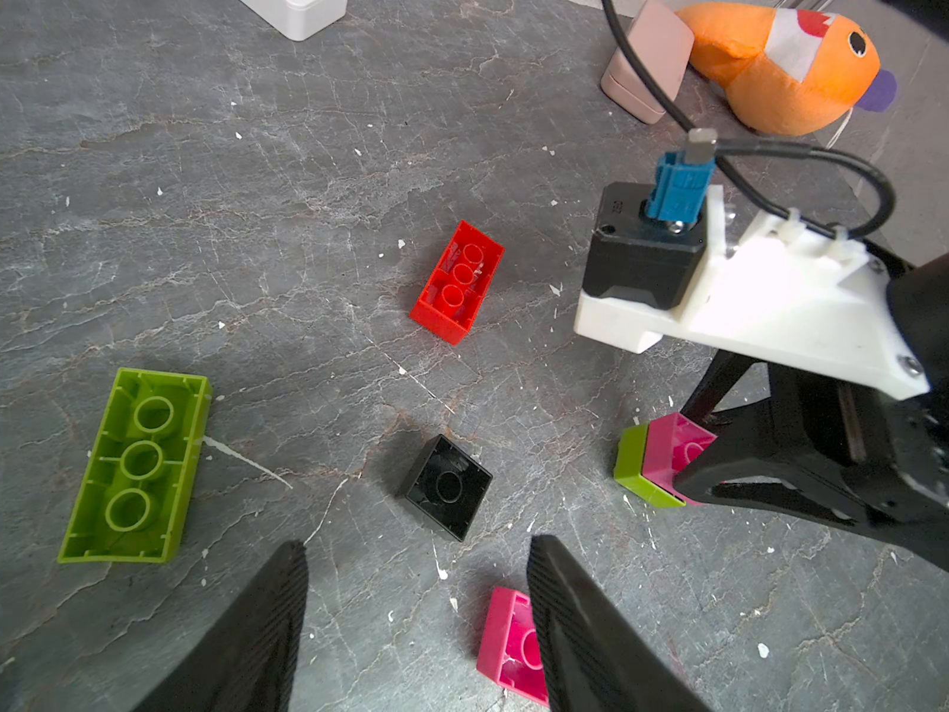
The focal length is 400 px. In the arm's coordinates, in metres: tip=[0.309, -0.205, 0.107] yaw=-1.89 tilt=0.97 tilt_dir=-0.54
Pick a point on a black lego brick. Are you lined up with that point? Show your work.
Black lego brick: pixel (448, 488)
Where the gripper would land if it went straight down: (354, 560)
Gap right in the image ≈ 0.037 m
Gap up in the image ≈ 0.027 m
Image right, in the arm's axes = (cos(yaw), sin(yaw)) = (cos(-1.89), sin(-1.89)) = (-0.314, -0.949)
Image up, in the arm's axes = (-sin(yaw), cos(yaw)) = (0.949, -0.314)
Move = gap right × image right + gap up × image up = 0.037 × (-0.314, -0.949) + 0.027 × (0.949, -0.314) = (0.014, -0.044) m
Target = tip + move = (0.309, -0.205) + (0.014, -0.044) = (0.323, -0.249) m
Length of the move = √(0.014² + (-0.044)²) = 0.046 m
Lined up (within 0.02 m)? 0.046 ≥ 0.02, so no
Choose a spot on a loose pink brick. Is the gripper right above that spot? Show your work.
Loose pink brick: pixel (508, 648)
Where the gripper would land if it went straight down: (354, 560)
Gap right in the image ≈ 0.064 m
Gap up in the image ≈ -0.031 m
Image right, in the arm's axes = (cos(yaw), sin(yaw)) = (cos(-1.89), sin(-1.89)) = (-0.314, -0.949)
Image up, in the arm's axes = (-sin(yaw), cos(yaw)) = (0.949, -0.314)
Move = gap right × image right + gap up × image up = 0.064 × (-0.314, -0.949) + (-0.031) × (0.949, -0.314) = (-0.050, -0.051) m
Target = tip + move = (0.309, -0.205) + (-0.050, -0.051) = (0.259, -0.256) m
Length of the move = √((-0.050)² + (-0.051)²) = 0.071 m
Lined up (within 0.02 m)? 0.071 ≥ 0.02, so no
